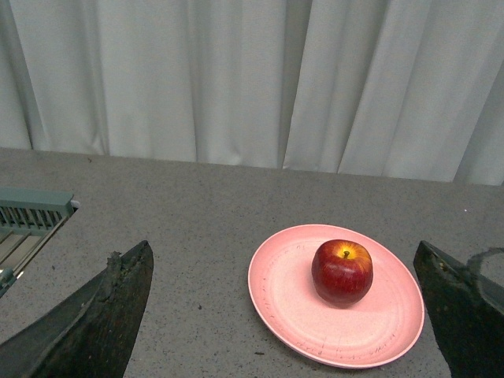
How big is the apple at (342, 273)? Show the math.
True span ~ 8.3 cm
Opposite edges: (342, 239), (342, 305)
Apparent span = 305 - 239 = 66 px
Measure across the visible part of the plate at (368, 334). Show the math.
True span ~ 22.4 cm
Opposite edges: (250, 262), (421, 330)
Apparent span = sqrt((421 - 250)**2 + (330 - 262)**2) = 184 px
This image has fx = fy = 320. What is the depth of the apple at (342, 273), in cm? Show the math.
Distance from the camera = focal length * true span / apparent span = 320 * 8.3 / 66 = 40.2 cm
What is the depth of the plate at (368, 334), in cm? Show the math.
Distance from the camera = focal length * true span / apparent span = 320 * 22.4 / 184 = 39.0 cm
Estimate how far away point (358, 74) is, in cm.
62.1
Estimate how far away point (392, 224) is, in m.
0.580
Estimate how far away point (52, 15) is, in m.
0.597
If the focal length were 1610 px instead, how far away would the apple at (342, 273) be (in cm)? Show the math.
Distance from the camera = focal length * true span / apparent span = 1610 * 8.3 / 66 = 202.5 cm
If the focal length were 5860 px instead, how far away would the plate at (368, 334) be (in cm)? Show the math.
Distance from the camera = focal length * true span / apparent span = 5860 * 22.4 / 184 = 713.4 cm
